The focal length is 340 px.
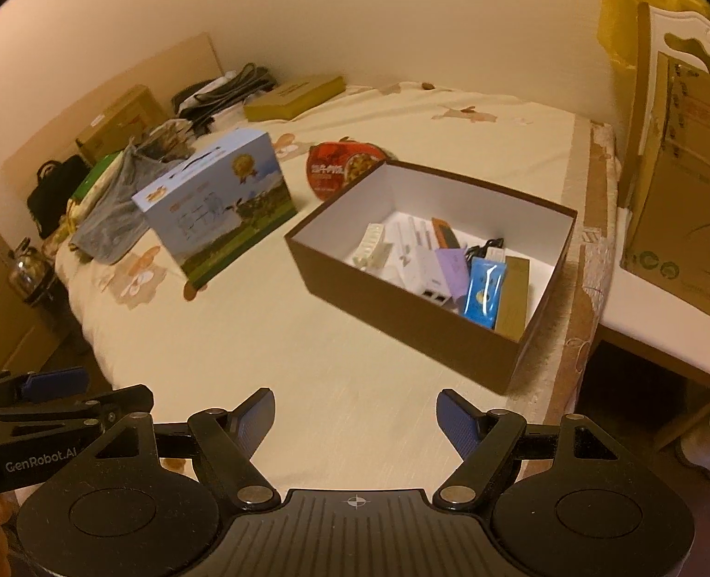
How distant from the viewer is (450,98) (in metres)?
1.045

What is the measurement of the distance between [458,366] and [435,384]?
0.123ft

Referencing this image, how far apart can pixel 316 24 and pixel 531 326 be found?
1.503 meters

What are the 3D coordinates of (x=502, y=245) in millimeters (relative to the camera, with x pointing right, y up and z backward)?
(239, 72, -525)

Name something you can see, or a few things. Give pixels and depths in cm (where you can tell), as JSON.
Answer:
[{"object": "purple pack", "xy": [454, 269], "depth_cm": 46.5}, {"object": "gold box", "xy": [514, 297], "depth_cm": 39.7}, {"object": "black cable", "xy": [482, 250]}, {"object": "white router", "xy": [419, 265], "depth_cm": 46.6}, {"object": "blue milk carton box", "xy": [217, 204], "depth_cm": 59.0}, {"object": "blue sachet", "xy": [483, 293], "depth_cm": 41.6}]

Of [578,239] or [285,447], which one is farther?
[578,239]

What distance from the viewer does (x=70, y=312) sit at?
120.5cm

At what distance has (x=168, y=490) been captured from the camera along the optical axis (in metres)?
0.050

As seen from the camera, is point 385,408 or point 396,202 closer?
point 385,408

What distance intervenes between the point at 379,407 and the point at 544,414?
0.667 feet

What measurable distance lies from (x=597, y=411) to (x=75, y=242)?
1.623 m

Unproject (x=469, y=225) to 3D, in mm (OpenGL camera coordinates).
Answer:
(192, 108, -556)

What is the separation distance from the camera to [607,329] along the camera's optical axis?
46.3 centimetres

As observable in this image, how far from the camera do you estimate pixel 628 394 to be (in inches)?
27.89

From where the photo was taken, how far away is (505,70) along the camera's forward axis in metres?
0.917

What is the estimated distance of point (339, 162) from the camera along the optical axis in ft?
2.205

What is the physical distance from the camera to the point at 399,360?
1.453 ft

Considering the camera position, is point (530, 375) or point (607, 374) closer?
point (530, 375)
